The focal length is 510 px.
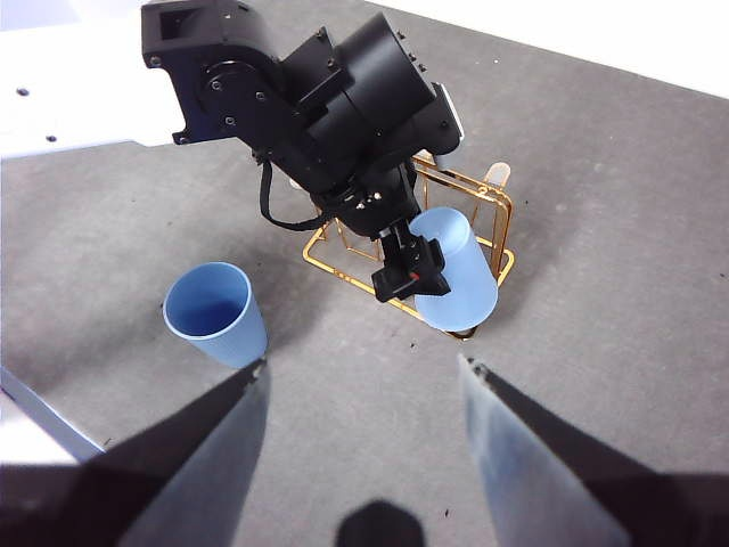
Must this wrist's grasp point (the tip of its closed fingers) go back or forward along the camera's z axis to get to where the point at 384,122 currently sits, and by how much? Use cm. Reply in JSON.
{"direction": "forward", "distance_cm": 17.0}

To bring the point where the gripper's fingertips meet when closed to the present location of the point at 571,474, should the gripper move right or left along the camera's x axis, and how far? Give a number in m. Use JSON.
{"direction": "right", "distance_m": 0.031}

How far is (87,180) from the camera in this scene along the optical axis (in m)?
0.72

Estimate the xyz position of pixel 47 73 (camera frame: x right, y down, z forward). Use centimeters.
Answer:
(-15.8, -9.6, 24.9)

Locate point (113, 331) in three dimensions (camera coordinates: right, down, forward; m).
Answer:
(-0.299, 0.068, 0.593)

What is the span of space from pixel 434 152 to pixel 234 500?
0.28 m

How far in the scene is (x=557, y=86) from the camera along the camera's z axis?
738mm

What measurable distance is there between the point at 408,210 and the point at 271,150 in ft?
0.38

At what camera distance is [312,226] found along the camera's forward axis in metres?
0.41

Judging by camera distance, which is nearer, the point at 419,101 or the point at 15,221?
the point at 419,101

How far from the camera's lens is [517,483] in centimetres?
9.8

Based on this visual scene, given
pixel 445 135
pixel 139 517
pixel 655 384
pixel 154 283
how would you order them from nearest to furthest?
pixel 139 517, pixel 445 135, pixel 655 384, pixel 154 283

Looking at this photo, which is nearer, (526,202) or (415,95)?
(415,95)

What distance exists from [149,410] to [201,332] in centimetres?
9.8

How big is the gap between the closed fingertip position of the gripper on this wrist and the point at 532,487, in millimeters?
52

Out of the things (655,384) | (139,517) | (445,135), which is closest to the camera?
(139,517)

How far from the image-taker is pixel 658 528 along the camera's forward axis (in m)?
0.06

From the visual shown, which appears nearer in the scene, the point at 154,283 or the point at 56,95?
the point at 56,95

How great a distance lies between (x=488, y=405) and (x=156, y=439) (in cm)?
6.6

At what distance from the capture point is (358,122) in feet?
1.00

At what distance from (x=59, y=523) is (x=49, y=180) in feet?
2.66

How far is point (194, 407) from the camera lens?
0.10 metres

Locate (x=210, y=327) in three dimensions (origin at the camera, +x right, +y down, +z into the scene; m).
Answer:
(-0.177, 0.061, 0.557)

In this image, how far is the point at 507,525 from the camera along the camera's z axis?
0.10 meters

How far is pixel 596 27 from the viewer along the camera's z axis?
0.72 meters

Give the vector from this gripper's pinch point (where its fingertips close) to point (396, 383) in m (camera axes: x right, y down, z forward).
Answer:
(0.024, 0.090, 0.400)

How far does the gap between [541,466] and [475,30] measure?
2.808 feet
